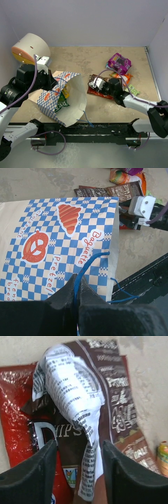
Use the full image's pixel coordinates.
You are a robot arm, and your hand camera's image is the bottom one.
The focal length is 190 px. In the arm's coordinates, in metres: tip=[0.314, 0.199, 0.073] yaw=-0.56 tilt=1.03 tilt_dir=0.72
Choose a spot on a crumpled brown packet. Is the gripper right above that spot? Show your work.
Crumpled brown packet: pixel (115, 402)
Going straight down, the gripper lands at: (79, 443)
Gap right in the picture ≈ 0.047 m
Gap up in the picture ≈ 0.040 m
Picture right, in the arm's axes = (cos(yaw), sin(yaw)) = (cos(-0.56), sin(-0.56)) = (0.847, -0.531)
Picture up, in the arm's axes = (-sin(yaw), cos(yaw)) = (0.531, 0.847)
Move = gap right × picture right + gap up × picture up = 0.047 × (0.847, -0.531) + 0.040 × (0.531, 0.847) = (0.061, 0.009) m
Goal = tip + move = (0.314, 0.199) + (0.061, 0.009) = (0.375, 0.208) m
Distance to move = √(0.061² + 0.009²) = 0.062 m
Lined up (within 0.02 m)? 0.062 ≥ 0.02, so no
